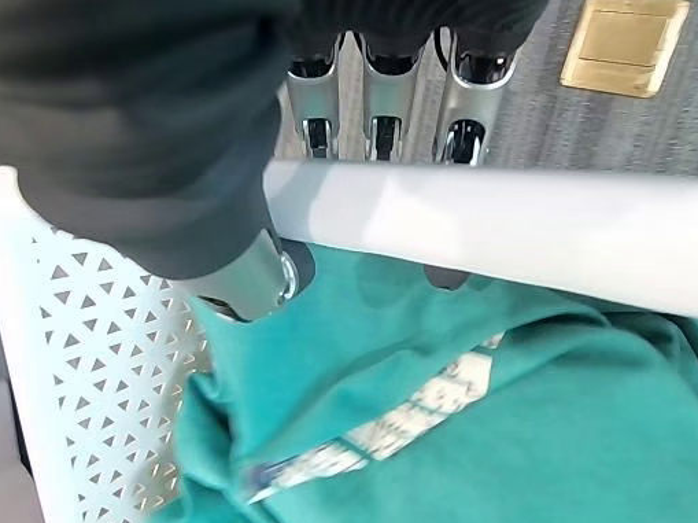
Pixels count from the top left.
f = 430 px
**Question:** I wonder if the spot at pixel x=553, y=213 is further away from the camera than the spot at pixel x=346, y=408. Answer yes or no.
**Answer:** no

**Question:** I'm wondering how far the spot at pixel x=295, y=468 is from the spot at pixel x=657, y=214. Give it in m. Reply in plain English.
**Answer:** About 0.131 meters, straight-line.

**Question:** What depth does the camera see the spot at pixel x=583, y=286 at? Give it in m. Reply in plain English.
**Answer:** The camera is 0.077 meters from the spot at pixel x=583, y=286.

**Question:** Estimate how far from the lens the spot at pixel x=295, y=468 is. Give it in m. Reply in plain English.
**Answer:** I'd estimate 0.148 meters.

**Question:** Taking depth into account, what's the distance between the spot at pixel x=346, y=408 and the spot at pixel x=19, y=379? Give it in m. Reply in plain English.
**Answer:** Estimated: 0.108 meters.

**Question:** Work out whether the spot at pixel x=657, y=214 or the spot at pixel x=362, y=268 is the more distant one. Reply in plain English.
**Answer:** The spot at pixel x=362, y=268 is the more distant one.

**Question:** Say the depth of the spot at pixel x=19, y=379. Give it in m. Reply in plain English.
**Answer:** The depth is 0.143 meters.

